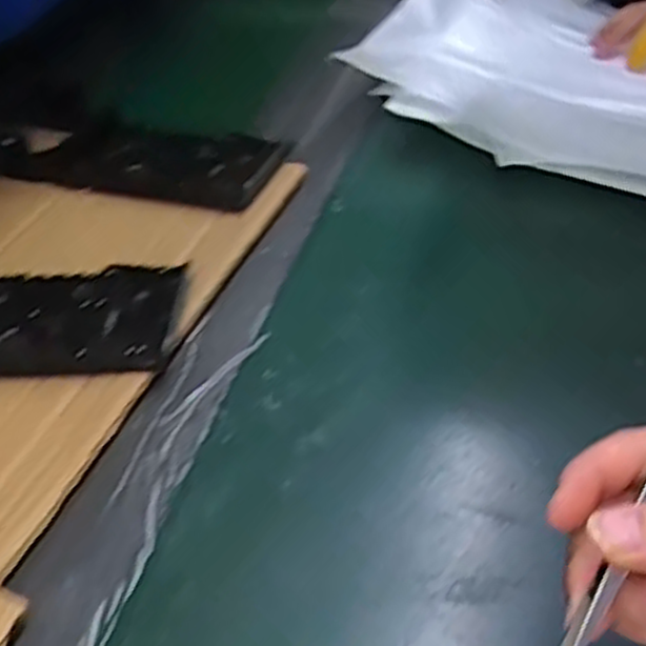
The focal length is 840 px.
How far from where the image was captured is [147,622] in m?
0.342

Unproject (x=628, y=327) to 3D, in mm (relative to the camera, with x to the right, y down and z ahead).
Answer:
(187, 3, 508)

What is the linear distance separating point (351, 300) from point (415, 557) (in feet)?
0.574

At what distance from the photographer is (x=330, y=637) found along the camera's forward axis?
13.30 inches

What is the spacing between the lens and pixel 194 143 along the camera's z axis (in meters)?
0.583

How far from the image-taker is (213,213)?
538 millimetres

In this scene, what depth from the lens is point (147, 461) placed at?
40.4cm

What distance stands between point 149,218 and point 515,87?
12.11 inches

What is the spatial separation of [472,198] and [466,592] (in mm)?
302

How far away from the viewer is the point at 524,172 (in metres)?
0.564

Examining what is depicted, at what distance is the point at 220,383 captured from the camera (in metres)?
0.439

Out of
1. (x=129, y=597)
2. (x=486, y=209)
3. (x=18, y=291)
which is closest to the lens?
(x=129, y=597)

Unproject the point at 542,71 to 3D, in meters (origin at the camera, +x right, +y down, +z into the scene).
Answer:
(0.178, -0.204, 0.686)

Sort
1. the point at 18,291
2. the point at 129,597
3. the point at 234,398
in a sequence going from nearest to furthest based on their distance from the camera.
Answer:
the point at 129,597 → the point at 234,398 → the point at 18,291

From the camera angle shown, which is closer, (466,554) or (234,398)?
(466,554)

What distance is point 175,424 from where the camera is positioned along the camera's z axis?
0.421 meters

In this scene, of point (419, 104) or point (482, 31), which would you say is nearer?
point (419, 104)

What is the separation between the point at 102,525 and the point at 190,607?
0.060 m

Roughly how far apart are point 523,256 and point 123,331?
0.874 feet

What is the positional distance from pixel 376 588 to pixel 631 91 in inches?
18.68

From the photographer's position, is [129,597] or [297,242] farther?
[297,242]

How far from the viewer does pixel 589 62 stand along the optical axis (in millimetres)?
706

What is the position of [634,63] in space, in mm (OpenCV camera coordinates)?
(261, -217, 704)
